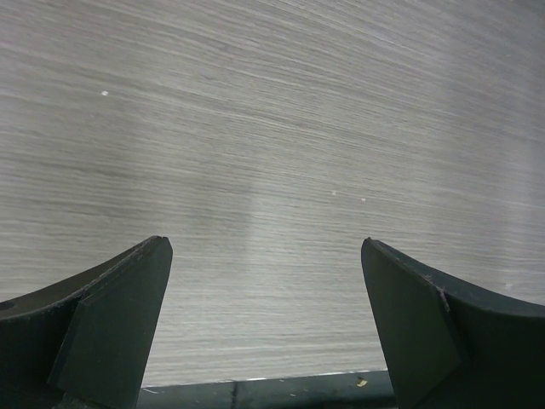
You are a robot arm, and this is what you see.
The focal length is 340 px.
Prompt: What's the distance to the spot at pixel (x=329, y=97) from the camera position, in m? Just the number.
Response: 0.304

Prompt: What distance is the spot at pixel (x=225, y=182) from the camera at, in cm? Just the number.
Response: 27.2

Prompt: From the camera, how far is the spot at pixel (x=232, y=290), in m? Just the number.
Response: 0.280

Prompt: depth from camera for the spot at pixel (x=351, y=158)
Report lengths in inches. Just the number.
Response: 12.4

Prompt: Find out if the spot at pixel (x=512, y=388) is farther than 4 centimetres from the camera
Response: Yes.

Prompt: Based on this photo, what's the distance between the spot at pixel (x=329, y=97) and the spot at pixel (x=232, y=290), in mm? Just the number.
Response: 191

